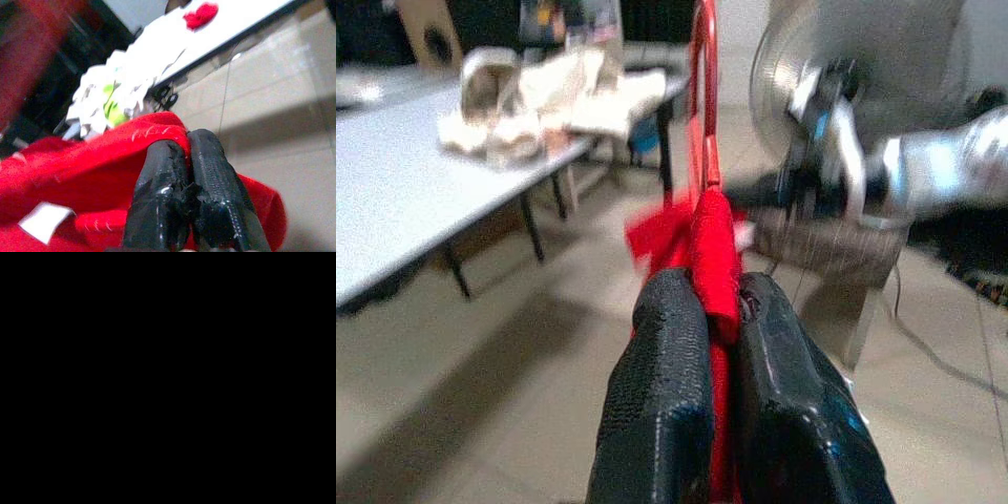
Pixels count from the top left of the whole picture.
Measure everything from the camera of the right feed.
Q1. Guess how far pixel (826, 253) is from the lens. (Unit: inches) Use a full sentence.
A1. Looking through the camera, pixel (826, 253) is about 41 inches away.

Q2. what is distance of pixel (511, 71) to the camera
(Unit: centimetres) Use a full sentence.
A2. Pixel (511, 71) sits 81 centimetres from the camera.

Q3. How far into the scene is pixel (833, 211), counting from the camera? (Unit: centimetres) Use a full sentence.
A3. Measured from the camera, pixel (833, 211) is 33 centimetres away.

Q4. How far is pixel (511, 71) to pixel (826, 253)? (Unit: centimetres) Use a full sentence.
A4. The real-world distance between pixel (511, 71) and pixel (826, 253) is approximately 81 centimetres.

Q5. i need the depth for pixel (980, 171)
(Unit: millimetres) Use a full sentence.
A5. The z-distance from the camera to pixel (980, 171) is 322 millimetres.

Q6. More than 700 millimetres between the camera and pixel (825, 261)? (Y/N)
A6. Y.

